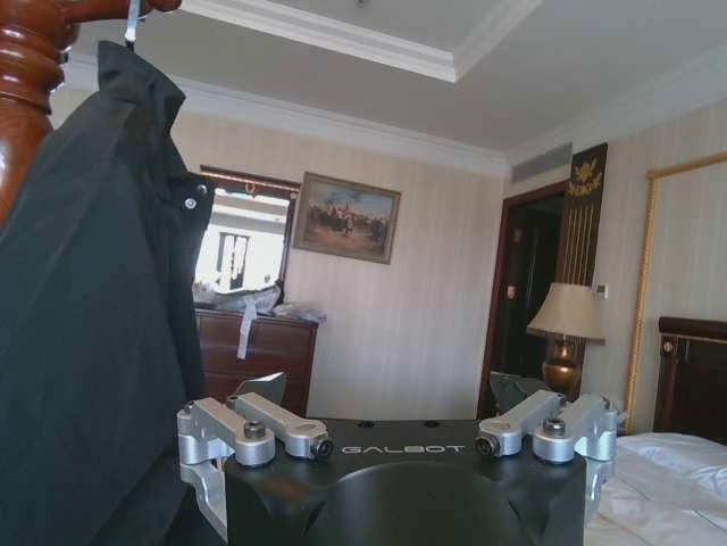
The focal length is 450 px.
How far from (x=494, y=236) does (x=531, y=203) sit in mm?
456

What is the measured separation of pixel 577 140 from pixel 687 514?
2.656 metres

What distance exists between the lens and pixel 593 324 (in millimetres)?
2516

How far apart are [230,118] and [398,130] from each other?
135.3cm

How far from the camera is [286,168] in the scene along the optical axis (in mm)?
3539

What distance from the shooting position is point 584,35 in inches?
86.51

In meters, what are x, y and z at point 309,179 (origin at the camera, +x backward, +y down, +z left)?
(-3.568, -0.796, 0.452)

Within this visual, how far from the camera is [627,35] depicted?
2.158 m

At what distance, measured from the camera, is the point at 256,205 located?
342.7 centimetres

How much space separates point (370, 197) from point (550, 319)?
1.762 meters

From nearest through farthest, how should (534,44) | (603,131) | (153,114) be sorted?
1. (153,114)
2. (534,44)
3. (603,131)

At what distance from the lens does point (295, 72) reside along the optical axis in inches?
116.90

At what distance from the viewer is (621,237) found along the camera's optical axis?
8.680 feet

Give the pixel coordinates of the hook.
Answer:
(132, 23)

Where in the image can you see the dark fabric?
(92, 320)

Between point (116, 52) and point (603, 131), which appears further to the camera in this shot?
point (603, 131)

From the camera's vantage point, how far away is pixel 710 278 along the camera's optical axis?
2102 millimetres

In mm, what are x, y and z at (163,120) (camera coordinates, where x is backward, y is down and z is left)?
(-371, -133, 170)

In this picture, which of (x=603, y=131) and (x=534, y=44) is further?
(x=603, y=131)
